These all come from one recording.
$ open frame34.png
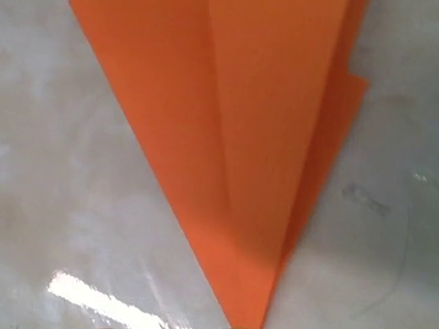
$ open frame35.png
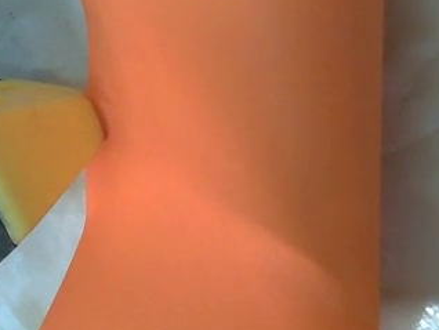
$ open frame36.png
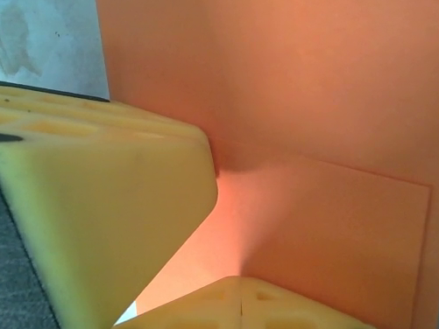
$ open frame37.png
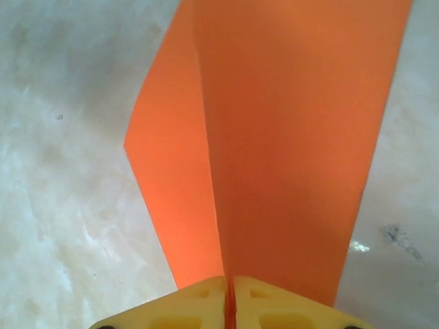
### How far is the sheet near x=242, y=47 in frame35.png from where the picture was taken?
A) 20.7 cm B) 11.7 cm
B

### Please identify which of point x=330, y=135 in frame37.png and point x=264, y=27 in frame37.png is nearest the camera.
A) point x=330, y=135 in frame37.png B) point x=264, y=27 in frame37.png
A

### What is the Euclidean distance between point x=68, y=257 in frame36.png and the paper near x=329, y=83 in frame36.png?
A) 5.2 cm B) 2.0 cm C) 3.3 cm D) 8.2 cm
A

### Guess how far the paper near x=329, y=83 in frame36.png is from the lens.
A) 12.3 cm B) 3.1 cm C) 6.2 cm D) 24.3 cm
C

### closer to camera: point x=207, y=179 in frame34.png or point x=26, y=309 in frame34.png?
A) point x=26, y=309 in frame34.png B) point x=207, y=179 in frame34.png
B

